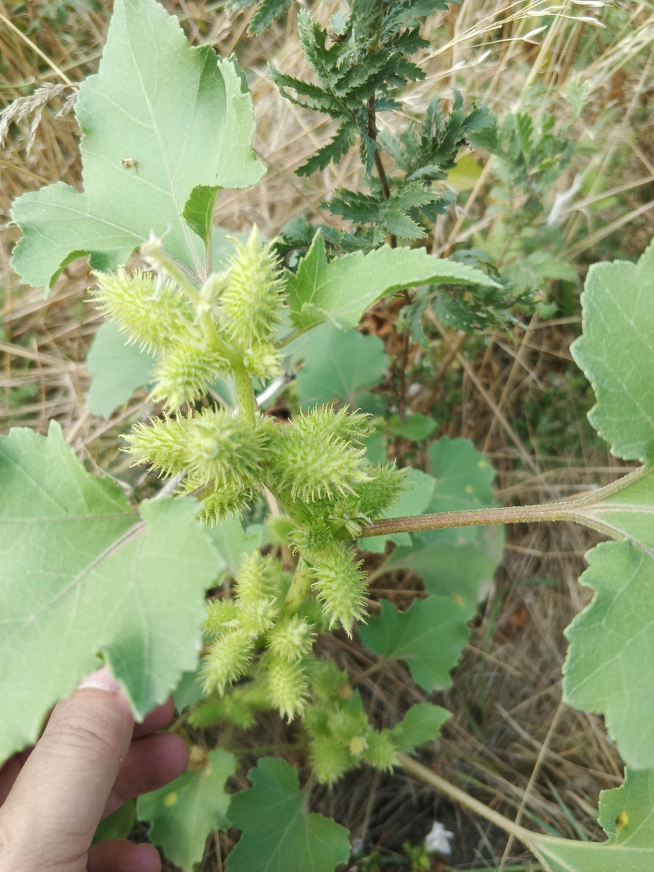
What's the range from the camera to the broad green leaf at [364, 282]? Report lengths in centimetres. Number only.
19.8
